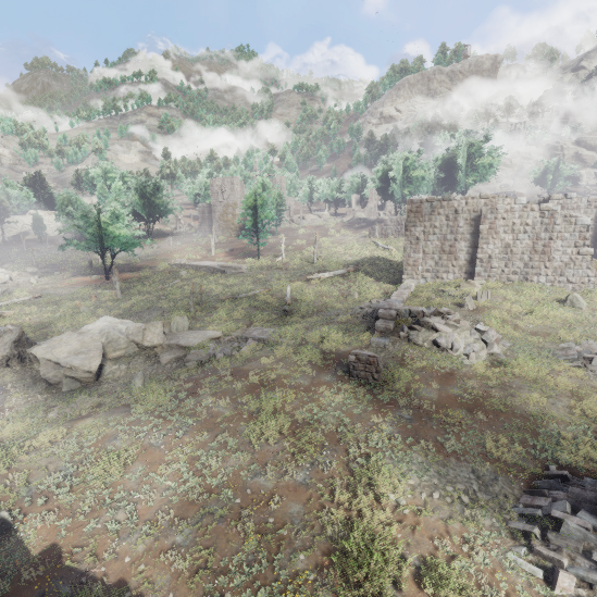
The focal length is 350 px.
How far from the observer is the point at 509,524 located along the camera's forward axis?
861 cm

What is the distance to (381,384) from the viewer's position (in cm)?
1400

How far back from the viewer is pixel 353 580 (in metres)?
7.43

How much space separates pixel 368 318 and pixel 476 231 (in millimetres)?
11520

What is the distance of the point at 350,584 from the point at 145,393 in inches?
408

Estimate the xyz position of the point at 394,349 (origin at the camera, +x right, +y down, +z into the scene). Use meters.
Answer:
(4.44, 2.41, 16.26)

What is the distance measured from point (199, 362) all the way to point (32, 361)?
37.6 ft

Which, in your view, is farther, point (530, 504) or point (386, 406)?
point (386, 406)

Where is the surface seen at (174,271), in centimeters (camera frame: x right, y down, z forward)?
(-1687, -363, 4699)

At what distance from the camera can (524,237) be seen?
24.3 m

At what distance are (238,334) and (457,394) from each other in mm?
12694

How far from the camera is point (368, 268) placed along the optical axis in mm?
33651

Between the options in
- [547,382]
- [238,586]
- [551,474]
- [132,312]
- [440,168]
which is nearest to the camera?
[238,586]

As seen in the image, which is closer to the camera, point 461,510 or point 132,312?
point 461,510

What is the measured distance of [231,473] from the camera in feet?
32.9

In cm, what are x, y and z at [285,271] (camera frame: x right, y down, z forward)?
(-155, -309, 4041)

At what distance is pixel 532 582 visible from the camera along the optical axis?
7.37 metres

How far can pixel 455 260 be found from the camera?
86.4 feet

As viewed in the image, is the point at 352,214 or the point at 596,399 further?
the point at 352,214

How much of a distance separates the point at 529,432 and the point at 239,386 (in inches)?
408

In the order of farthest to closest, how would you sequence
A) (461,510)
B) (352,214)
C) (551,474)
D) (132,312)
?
1. (352,214)
2. (132,312)
3. (551,474)
4. (461,510)

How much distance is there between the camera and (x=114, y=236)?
146 feet

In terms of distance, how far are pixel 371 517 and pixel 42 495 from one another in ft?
29.3
